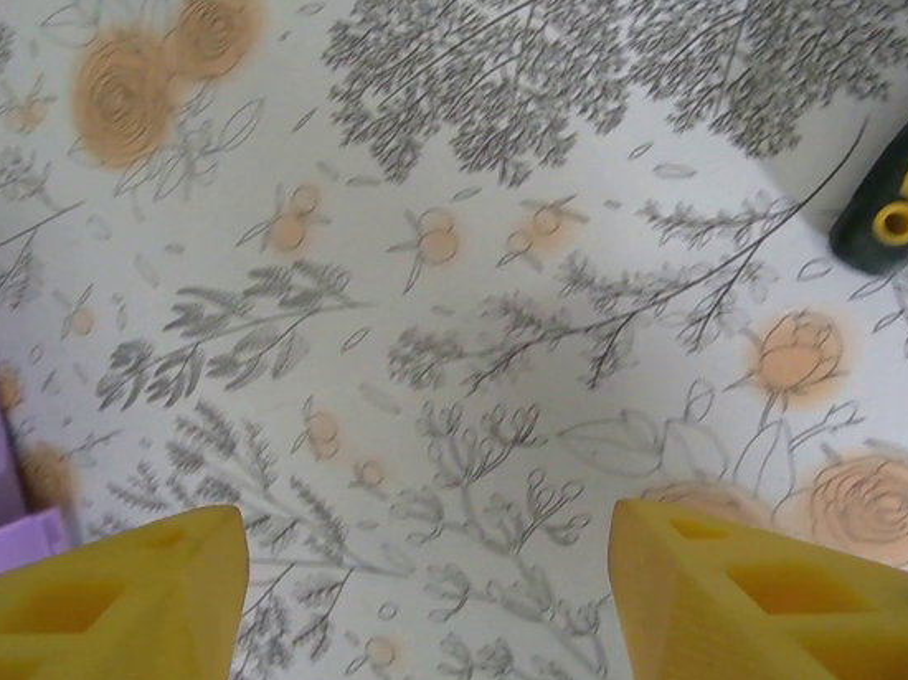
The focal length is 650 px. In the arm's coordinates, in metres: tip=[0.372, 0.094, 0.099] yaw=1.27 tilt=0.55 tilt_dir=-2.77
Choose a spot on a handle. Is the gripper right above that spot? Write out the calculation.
Handle: pixel (895, 212)
Going straight down, the gripper lands at: (538, 417)
Gap right in the picture ≈ 0.077 m
Gap up in the picture ≈ 0.049 m
Picture right, in the arm's axes = (cos(yaw), sin(yaw)) = (cos(1.27), sin(1.27)) = (0.296, 0.955)
Picture up, in the arm's axes = (-sin(yaw), cos(yaw)) = (-0.955, 0.296)
Move = gap right × picture right + gap up × picture up = 0.077 × (0.296, 0.955) + 0.049 × (-0.955, 0.296) = (-0.024, 0.088) m
Goal = tip + move = (0.372, 0.094) + (-0.024, 0.088) = (0.348, 0.182) m
Distance to move = √((-0.024)² + 0.088²) = 0.091 m
Lined up (within 0.02 m)? 0.091 ≥ 0.02, so no
